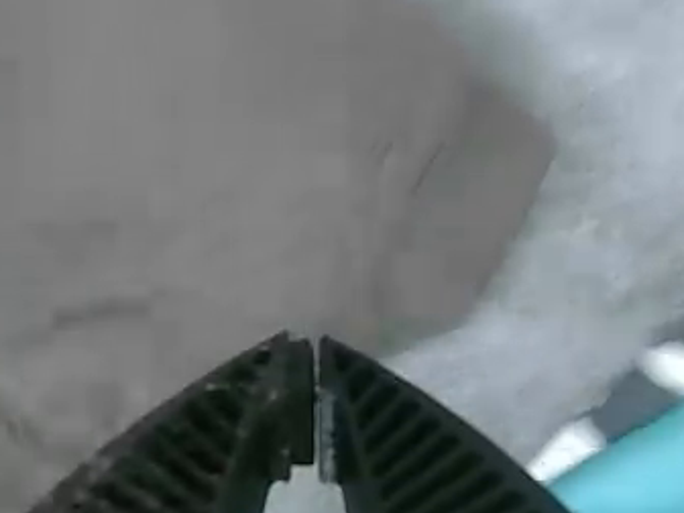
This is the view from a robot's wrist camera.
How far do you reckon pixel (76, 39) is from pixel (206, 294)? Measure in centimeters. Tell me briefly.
Close to 5.4 centimeters.
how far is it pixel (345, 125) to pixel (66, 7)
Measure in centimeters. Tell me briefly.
Roughly 5.3 centimeters.
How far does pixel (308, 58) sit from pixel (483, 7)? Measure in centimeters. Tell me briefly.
My estimate is 3.2 centimeters.
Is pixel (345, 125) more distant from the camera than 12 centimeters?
yep
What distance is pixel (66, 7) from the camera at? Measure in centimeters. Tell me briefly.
16.2 centimeters or so.
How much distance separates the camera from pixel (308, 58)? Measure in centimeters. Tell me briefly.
16.5 centimeters, roughly.
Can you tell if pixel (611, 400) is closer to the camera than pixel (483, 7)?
nope
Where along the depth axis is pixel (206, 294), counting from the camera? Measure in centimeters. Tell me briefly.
That's 18.5 centimeters.
